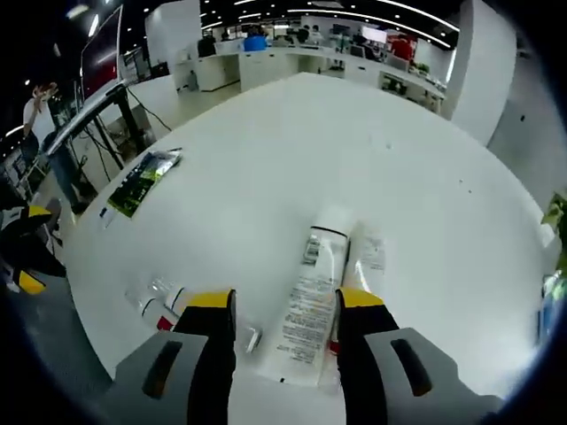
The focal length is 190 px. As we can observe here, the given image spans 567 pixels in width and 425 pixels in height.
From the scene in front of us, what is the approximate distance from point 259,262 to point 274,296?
4.0cm

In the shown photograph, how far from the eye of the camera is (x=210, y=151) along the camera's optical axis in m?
0.31

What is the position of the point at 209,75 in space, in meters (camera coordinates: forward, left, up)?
(2.543, 1.360, 2.399)

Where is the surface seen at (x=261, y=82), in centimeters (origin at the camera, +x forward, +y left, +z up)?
(225.8, 33.8, 182.7)

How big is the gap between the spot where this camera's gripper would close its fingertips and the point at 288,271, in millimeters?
57

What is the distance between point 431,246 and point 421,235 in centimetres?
2.3

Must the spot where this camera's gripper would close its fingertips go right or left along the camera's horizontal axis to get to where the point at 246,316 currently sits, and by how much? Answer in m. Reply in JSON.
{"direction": "left", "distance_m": 0.048}

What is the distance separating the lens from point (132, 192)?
0.25m

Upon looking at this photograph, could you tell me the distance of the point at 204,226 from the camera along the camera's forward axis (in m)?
0.22

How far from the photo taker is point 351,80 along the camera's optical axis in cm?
161.3

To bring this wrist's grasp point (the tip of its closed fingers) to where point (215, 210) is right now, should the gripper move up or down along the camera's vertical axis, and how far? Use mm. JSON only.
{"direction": "up", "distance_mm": 54}

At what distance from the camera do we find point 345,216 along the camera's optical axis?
0.19m

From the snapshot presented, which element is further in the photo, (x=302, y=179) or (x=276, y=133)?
(x=276, y=133)

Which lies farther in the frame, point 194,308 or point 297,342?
point 297,342

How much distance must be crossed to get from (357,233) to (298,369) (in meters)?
0.14

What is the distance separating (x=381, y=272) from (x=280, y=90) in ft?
1.99

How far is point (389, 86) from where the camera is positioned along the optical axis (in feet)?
8.89

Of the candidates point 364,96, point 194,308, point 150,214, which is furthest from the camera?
point 364,96

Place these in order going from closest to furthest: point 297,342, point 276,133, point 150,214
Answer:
1. point 297,342
2. point 150,214
3. point 276,133

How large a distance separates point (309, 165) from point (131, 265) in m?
0.30

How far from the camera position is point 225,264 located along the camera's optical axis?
187 mm

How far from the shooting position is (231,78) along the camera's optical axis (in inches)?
113.50

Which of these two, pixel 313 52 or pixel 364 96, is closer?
pixel 364 96

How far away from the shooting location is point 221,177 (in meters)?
0.27

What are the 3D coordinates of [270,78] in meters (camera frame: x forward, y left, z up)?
(2.161, 0.203, 1.830)

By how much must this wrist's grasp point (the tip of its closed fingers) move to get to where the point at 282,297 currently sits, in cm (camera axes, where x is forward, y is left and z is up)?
(3.9, 1.4, -3.0)

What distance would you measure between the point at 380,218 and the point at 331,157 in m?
0.13
